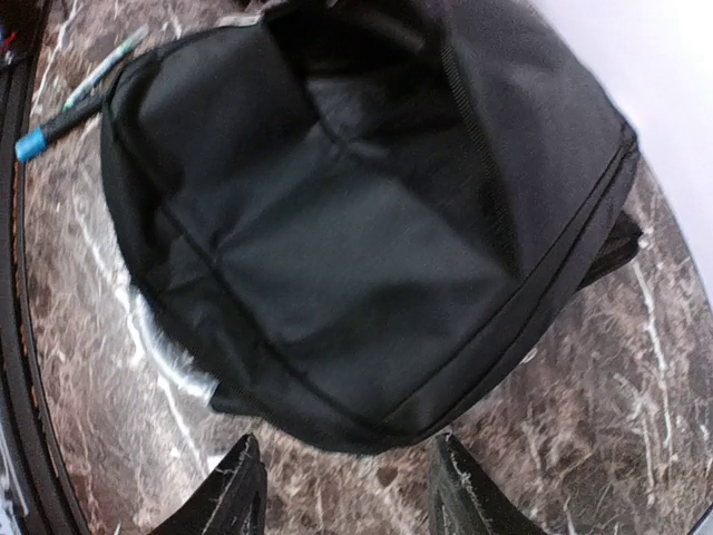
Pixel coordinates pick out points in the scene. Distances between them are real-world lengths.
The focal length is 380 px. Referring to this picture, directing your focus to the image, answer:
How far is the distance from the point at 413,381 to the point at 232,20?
1.376ft

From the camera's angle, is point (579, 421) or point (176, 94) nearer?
point (176, 94)

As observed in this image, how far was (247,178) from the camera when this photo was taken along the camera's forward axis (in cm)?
21.9

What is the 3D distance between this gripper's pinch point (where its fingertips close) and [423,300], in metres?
0.098

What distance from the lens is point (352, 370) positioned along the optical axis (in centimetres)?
16.9

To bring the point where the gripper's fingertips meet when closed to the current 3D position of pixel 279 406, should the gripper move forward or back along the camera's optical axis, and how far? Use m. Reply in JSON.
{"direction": "forward", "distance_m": 0.070}

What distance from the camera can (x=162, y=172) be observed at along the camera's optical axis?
0.198m

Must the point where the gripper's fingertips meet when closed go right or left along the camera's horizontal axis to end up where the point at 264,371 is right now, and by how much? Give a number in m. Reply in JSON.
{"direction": "left", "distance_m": 0.039}

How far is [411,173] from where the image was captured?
202 mm

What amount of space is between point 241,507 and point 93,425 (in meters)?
0.240

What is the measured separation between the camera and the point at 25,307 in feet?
0.806

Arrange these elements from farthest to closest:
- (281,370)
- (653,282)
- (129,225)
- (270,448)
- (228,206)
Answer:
(653,282)
(270,448)
(228,206)
(129,225)
(281,370)

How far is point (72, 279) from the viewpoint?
0.259 m

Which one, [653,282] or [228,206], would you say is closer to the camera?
[228,206]

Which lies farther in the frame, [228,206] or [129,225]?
[228,206]

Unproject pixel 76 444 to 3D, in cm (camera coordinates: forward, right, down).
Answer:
(22.3, -20.9, 13.6)

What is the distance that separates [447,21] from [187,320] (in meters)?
0.202

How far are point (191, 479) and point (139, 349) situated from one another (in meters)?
0.103

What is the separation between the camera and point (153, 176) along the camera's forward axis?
196mm

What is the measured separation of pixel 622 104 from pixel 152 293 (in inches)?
23.59

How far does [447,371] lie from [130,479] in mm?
242

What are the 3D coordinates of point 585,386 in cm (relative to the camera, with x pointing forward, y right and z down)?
(28.7, 21.6, 10.7)

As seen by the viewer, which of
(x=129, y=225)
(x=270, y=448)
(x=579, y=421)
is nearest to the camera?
(x=129, y=225)

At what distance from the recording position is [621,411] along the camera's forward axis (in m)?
0.284

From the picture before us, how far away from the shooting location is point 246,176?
8.61 inches

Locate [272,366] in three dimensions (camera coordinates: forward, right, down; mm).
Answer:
(177, -35, 47)

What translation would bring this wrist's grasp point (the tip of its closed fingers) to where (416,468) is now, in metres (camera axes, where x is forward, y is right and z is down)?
(0.160, 0.051, 0.097)
